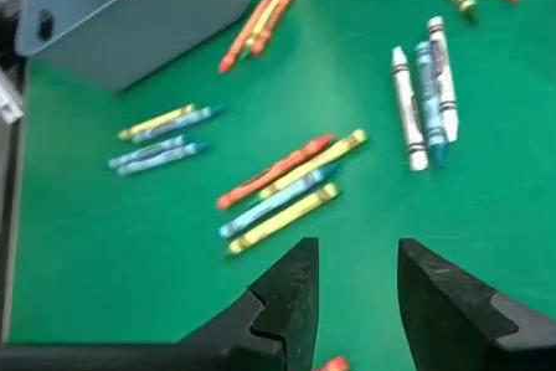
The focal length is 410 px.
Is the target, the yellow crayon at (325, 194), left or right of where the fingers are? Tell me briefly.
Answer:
left
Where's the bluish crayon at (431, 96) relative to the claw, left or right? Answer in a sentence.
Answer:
The answer is right.
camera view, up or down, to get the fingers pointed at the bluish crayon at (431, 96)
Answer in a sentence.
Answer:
Go up.
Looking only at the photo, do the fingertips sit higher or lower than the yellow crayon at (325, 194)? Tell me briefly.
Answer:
In the photo, the fingertips appear lower than the yellow crayon at (325, 194).
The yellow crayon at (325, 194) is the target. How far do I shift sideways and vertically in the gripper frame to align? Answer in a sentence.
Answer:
It's 1.2 centimetres left and 3.4 centimetres down in the gripper's frame.
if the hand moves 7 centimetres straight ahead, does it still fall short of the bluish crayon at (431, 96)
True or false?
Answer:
true
